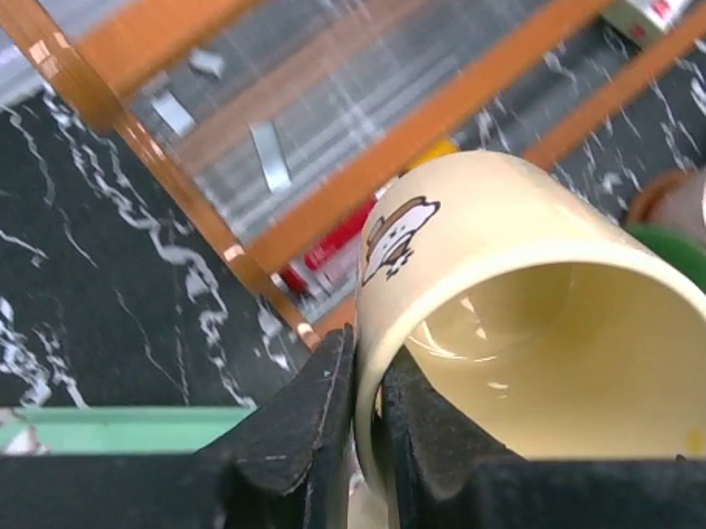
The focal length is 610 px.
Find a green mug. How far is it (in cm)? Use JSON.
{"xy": [671, 245], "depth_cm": 35.5}
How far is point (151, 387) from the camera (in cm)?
43.5
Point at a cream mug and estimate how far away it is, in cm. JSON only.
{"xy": [577, 346], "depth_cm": 18.4}
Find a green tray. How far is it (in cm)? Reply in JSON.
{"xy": [53, 428], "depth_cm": 42.2}
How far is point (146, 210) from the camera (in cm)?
45.6
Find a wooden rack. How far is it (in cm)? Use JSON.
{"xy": [98, 72], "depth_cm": 16.3}
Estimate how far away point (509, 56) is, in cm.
31.7
